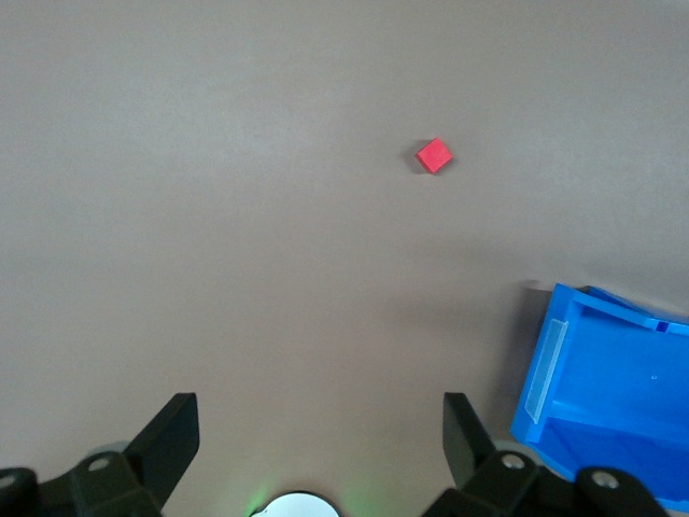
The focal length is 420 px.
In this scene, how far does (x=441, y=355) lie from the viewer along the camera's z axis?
63.6 cm

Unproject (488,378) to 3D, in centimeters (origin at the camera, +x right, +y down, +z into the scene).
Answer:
(21.6, 17.7, 63.9)

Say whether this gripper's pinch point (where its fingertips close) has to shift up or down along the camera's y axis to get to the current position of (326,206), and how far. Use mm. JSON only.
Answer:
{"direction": "up", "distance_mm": 144}

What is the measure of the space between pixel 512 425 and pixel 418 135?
459 millimetres

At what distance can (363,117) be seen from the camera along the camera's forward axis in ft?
1.91

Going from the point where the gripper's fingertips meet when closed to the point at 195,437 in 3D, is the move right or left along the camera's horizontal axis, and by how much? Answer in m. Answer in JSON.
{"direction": "left", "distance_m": 0.045}

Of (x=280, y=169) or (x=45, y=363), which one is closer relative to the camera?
(x=280, y=169)

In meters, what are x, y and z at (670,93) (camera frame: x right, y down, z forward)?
(0.436, -0.230, 0.560)

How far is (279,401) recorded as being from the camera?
0.66 metres

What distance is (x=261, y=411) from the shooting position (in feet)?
2.18

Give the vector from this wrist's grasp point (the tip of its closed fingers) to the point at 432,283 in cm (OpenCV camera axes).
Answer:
(13.5, -3.2, 45.4)

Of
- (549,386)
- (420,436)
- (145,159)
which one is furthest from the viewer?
(420,436)

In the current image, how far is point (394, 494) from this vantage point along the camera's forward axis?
68.0 cm

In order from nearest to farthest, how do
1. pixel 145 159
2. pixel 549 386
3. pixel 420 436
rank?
pixel 549 386
pixel 145 159
pixel 420 436

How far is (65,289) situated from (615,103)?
85.1 cm

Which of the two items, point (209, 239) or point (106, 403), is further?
point (106, 403)

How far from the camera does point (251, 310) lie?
2.089 ft

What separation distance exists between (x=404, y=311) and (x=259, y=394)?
26.4 centimetres

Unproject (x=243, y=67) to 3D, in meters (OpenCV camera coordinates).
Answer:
(-0.145, -0.273, 0.578)

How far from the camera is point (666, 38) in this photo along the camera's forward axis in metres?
0.55

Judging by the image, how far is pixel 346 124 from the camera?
1.917 ft

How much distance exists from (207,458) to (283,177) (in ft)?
1.55

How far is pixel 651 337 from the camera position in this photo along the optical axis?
2.039 ft

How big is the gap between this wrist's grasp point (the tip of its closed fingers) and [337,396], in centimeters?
51.2

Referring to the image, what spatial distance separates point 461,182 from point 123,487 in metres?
0.56

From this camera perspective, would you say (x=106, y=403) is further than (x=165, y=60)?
Yes

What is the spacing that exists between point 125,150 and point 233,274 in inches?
9.36
